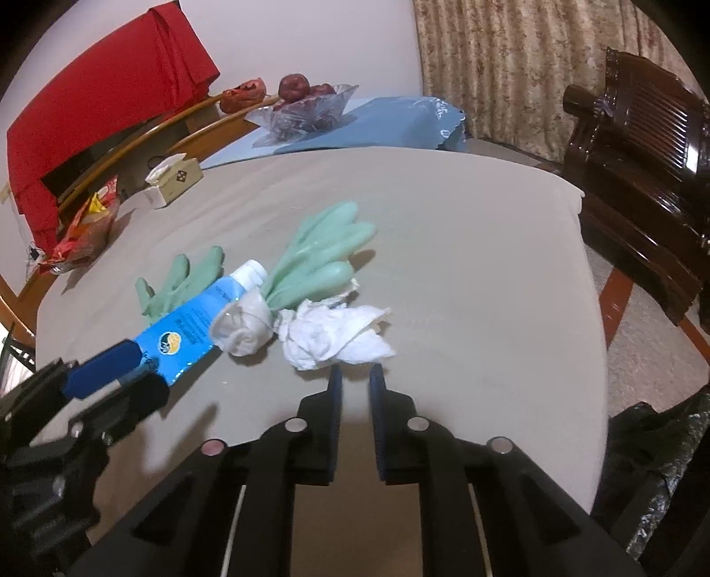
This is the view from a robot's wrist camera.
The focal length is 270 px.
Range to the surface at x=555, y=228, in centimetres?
19.3

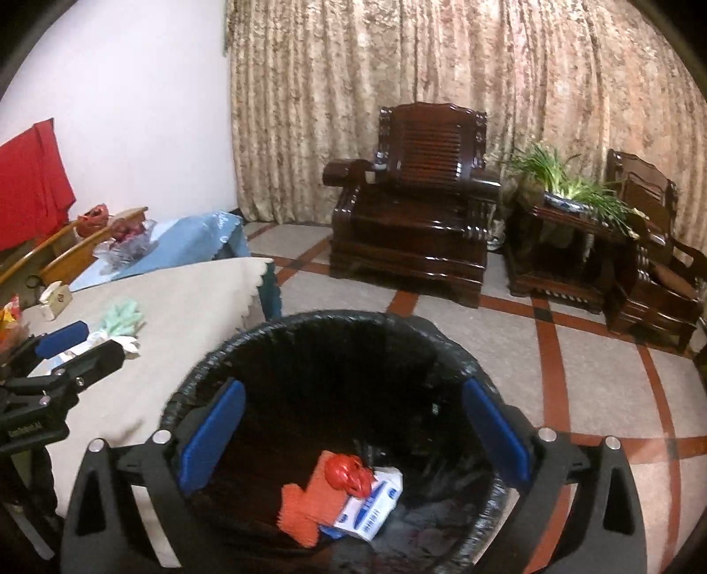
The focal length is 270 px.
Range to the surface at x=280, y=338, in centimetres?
33.0

